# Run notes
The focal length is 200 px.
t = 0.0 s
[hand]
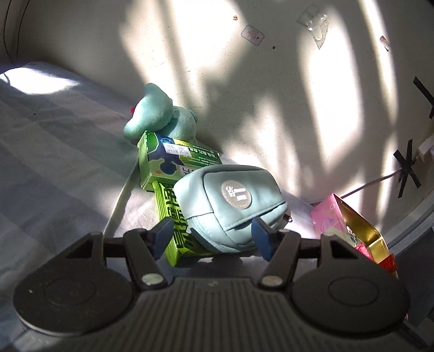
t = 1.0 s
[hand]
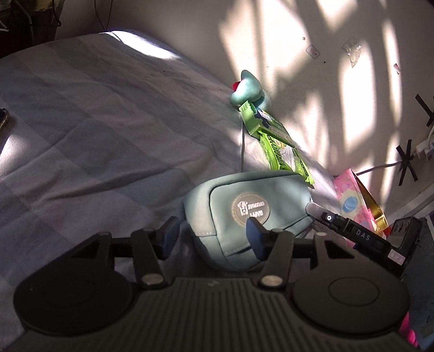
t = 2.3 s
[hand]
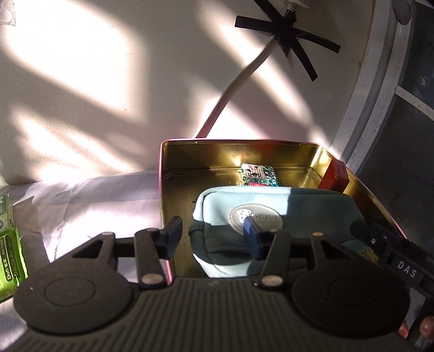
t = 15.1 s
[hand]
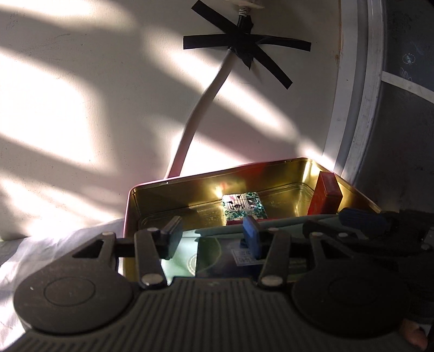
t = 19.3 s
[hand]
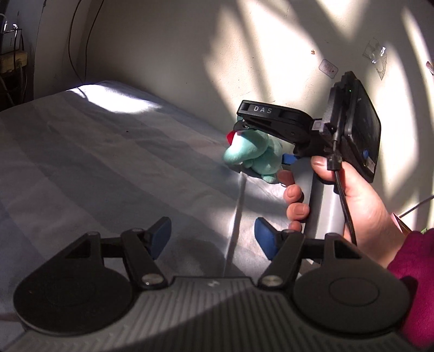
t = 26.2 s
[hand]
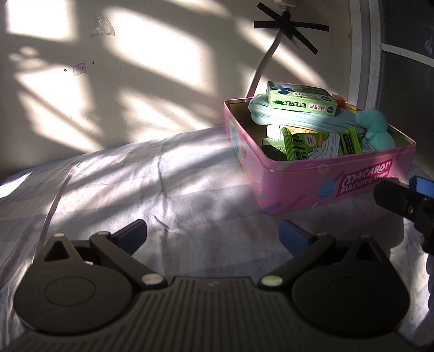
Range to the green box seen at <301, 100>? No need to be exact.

31 centimeters

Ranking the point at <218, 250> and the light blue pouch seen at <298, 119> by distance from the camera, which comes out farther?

the light blue pouch seen at <298, 119>

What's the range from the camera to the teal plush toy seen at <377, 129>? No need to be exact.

26 centimeters

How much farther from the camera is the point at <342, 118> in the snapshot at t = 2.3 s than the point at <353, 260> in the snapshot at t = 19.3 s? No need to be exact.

36 centimeters

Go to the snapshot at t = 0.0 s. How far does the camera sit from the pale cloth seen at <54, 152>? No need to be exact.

19 centimeters

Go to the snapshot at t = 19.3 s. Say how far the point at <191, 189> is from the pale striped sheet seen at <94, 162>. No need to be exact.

12 centimeters

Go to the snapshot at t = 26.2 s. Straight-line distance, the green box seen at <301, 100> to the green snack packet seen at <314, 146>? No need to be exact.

11 centimeters

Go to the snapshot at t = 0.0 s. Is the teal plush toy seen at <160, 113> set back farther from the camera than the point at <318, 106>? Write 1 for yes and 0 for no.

0

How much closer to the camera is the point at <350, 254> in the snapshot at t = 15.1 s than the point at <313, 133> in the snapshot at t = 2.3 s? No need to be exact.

35 centimeters

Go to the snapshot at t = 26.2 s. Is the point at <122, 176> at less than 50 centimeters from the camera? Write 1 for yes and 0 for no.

1

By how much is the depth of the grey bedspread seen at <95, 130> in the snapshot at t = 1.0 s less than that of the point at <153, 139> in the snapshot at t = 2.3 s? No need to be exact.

13 centimeters

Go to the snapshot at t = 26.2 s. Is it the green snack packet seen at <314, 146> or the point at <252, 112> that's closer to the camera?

the green snack packet seen at <314, 146>

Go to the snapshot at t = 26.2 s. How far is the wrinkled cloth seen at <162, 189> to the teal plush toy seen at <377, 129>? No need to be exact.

38 centimeters

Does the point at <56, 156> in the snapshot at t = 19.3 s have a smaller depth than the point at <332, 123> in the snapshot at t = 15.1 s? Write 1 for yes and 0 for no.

1

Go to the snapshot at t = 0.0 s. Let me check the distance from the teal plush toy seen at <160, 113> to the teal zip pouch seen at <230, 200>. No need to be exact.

15 centimeters

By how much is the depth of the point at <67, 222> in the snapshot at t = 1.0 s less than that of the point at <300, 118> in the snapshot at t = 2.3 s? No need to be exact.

25 centimeters

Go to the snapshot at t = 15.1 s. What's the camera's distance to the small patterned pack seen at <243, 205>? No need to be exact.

30 centimeters

